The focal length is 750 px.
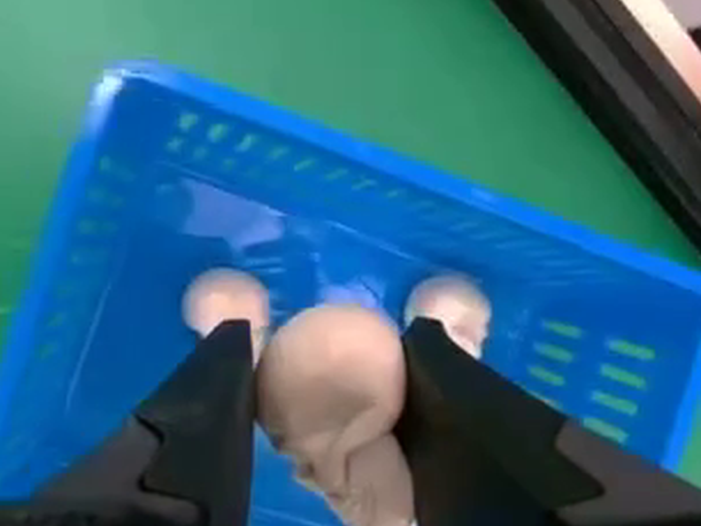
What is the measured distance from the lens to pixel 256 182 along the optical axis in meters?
0.183

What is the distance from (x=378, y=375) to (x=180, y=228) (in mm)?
105

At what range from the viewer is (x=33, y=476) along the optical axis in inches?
6.33

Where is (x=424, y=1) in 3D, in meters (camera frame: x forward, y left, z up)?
(0.212, -0.020, 0.074)

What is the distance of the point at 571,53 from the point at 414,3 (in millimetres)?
48

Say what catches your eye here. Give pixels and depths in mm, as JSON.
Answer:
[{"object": "blue bin", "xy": [208, 203], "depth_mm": 193}, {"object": "beige skull", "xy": [336, 389], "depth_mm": 100}]

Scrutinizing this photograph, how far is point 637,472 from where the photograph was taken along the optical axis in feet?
0.227

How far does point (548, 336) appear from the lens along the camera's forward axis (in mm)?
211

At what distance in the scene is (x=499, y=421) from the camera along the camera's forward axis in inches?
3.06

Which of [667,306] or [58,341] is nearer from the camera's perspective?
[58,341]

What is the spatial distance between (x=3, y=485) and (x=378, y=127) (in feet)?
0.428

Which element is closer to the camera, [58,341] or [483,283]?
[58,341]

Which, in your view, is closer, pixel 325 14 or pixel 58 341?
pixel 58 341

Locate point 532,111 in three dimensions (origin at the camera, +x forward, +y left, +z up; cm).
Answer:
(22.2, -5.1, 4.4)

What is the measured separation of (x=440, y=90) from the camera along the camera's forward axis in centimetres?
21.4

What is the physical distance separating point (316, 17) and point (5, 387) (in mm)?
129

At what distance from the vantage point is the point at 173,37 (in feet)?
0.633

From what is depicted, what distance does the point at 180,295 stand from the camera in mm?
191
